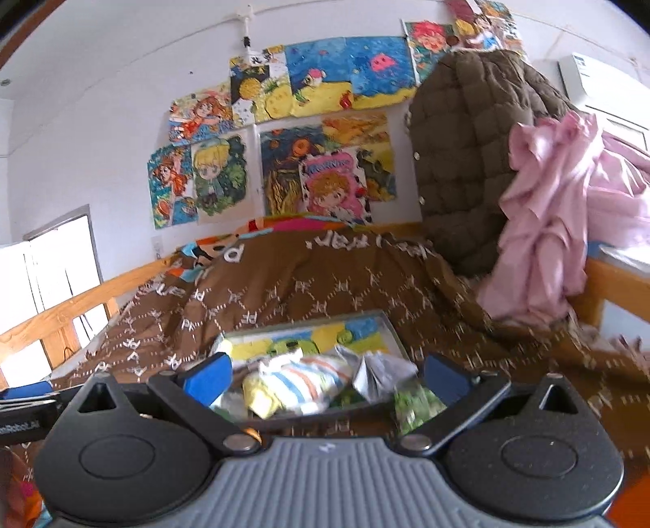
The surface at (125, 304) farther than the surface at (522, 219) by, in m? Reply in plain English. Looks like 0.340 m.
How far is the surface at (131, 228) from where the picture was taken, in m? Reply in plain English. 1.272 m, roughly.
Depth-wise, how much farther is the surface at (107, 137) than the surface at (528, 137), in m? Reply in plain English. My estimate is 0.690 m.
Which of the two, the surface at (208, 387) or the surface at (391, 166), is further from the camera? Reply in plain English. The surface at (391, 166), I'd say.
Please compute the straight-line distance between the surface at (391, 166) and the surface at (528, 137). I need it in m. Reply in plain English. Around 0.707 m, point to point.
